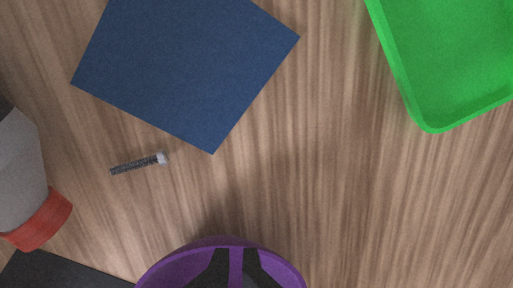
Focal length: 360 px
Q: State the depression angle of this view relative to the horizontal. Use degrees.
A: 57
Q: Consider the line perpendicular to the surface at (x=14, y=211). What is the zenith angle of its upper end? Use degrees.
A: 49
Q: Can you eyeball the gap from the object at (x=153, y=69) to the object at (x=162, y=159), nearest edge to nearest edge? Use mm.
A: 9
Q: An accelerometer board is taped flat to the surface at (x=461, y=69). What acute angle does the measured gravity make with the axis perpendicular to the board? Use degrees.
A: 0
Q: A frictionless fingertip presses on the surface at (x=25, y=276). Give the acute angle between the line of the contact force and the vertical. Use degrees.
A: 0
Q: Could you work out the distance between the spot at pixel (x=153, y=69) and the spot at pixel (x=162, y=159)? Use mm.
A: 48
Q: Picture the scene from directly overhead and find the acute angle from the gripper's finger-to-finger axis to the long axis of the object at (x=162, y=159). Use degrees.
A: 15
